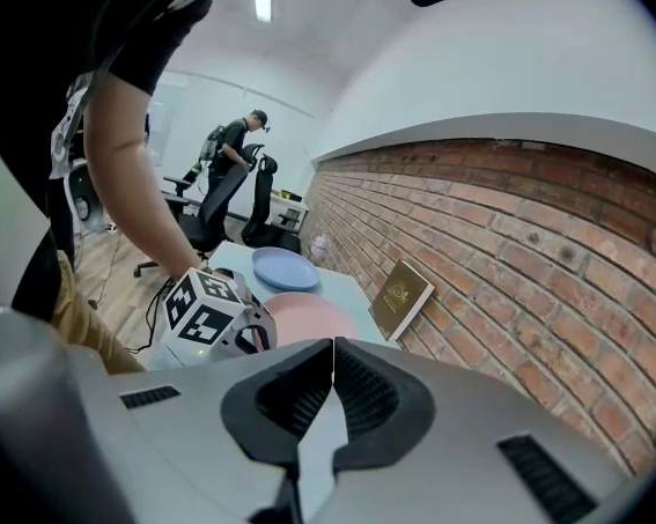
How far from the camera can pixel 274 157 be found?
2730 millimetres

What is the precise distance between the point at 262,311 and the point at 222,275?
3.32 inches

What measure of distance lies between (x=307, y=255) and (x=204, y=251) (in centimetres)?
97.8

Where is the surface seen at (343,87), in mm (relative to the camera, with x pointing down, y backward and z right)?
(-3237, -2349, 268)

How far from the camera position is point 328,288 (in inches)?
27.39

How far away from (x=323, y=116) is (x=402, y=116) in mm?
2841

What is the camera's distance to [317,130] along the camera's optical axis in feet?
8.766

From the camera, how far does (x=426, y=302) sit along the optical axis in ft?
1.640

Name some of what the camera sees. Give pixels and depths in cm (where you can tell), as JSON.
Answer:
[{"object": "person", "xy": [238, 145]}, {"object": "blue plate", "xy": [286, 267], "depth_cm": 67.6}, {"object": "pink plate", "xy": [308, 318], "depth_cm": 49.2}]

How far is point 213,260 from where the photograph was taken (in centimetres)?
53.0

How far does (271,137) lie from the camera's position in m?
2.557

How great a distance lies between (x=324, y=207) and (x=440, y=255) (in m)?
1.427

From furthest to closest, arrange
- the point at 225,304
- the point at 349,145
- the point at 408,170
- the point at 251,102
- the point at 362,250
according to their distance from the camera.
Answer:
1. the point at 251,102
2. the point at 349,145
3. the point at 362,250
4. the point at 408,170
5. the point at 225,304

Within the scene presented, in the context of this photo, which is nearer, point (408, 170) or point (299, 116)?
point (408, 170)

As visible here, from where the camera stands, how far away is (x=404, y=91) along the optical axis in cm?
60.7

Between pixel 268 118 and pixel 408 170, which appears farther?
pixel 268 118

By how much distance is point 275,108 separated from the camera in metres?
2.340

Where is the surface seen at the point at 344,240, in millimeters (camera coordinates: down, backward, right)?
(-145, -1139, 107)
